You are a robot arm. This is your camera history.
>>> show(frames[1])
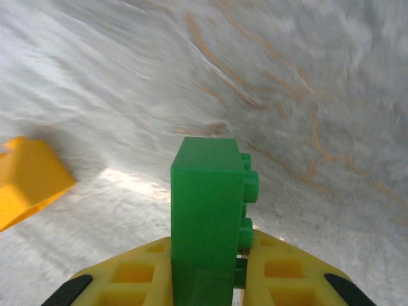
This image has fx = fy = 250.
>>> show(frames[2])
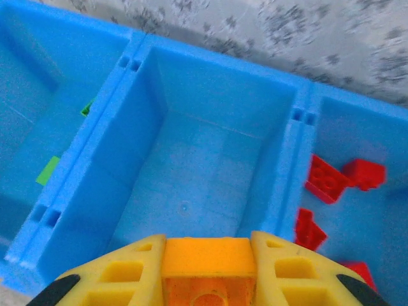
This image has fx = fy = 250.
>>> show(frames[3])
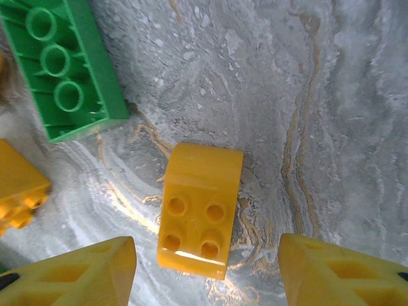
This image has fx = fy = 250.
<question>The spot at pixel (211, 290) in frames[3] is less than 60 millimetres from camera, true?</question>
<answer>No.</answer>
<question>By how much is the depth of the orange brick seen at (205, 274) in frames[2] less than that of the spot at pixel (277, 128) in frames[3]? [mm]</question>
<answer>46 millimetres.</answer>
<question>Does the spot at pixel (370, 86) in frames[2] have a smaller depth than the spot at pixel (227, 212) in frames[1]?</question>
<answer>No.</answer>
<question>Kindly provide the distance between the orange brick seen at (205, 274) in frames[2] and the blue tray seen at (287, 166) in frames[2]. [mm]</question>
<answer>Roughly 132 millimetres.</answer>
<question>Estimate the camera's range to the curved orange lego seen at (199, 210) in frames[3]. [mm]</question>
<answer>Roughly 105 millimetres.</answer>
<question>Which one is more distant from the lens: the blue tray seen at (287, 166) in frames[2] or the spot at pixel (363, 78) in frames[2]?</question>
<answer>The spot at pixel (363, 78) in frames[2].</answer>
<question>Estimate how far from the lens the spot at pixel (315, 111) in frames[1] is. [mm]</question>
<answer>Roughly 106 millimetres.</answer>
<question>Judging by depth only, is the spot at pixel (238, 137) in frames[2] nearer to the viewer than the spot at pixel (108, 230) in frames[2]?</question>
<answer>No.</answer>
